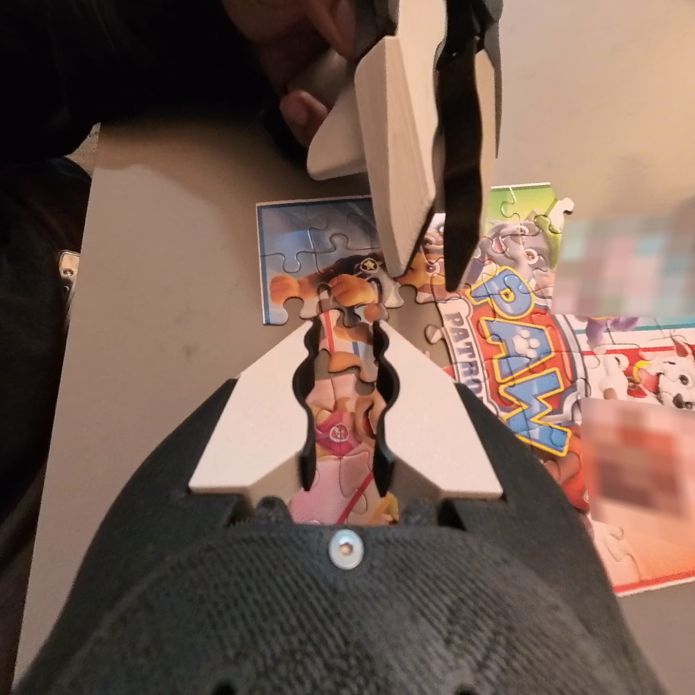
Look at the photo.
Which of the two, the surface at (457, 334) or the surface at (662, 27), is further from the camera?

That would be the surface at (662, 27).

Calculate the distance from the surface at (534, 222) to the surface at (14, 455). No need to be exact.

That's roughly 14 inches.

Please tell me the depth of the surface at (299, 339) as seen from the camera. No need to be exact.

Approximately 4 inches.

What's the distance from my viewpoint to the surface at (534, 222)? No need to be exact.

Looks like 7 inches.

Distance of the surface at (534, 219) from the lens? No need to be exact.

Somewhere near 8 inches.

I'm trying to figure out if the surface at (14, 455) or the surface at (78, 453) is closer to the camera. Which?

the surface at (78, 453)

